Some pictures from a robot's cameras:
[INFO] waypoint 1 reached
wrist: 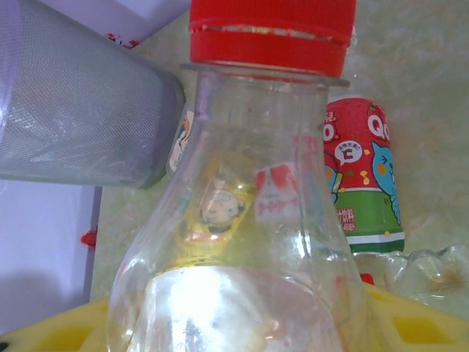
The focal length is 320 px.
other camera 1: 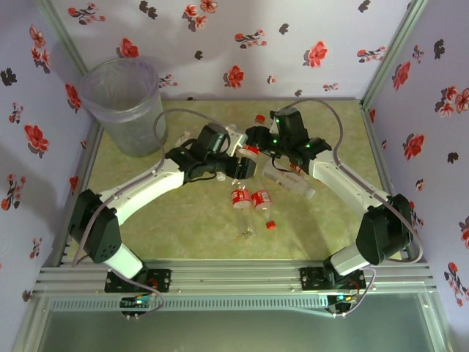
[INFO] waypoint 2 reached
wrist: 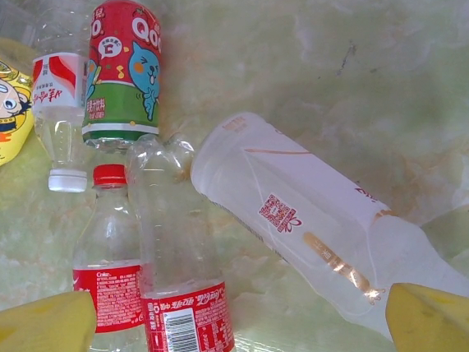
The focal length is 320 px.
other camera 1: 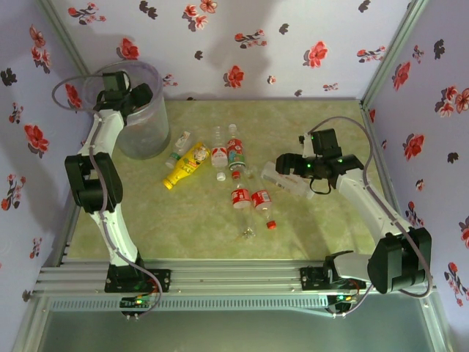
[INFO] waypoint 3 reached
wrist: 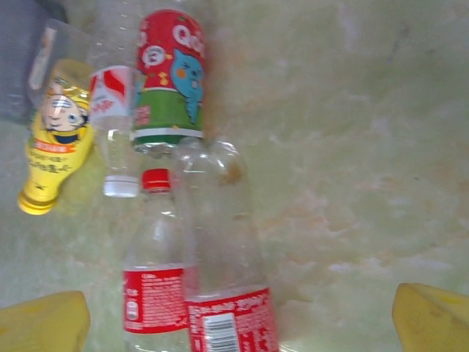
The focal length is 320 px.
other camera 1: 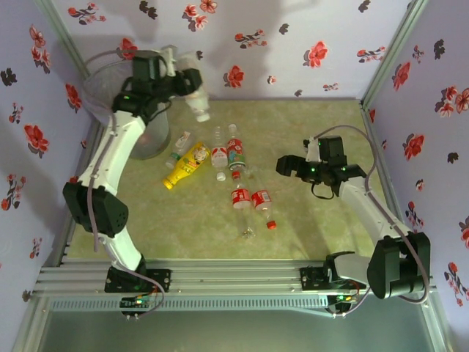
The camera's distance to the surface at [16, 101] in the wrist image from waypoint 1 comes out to 31.4 cm.
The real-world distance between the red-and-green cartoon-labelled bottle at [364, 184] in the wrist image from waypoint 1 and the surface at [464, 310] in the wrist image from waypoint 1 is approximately 11.4 cm.
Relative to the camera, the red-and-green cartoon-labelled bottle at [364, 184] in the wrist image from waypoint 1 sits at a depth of 23.5 cm.
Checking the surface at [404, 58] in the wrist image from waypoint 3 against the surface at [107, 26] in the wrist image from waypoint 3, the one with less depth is the surface at [404, 58] in the wrist image from waypoint 3.
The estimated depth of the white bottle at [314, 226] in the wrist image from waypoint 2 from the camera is 17.6 cm.
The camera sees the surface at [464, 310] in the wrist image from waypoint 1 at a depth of 22.7 cm.
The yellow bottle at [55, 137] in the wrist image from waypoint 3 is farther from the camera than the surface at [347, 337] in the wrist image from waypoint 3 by 13.9 cm.
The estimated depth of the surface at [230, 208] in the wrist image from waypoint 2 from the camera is 20.5 cm.
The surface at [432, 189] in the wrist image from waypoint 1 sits 25.3 cm from the camera.
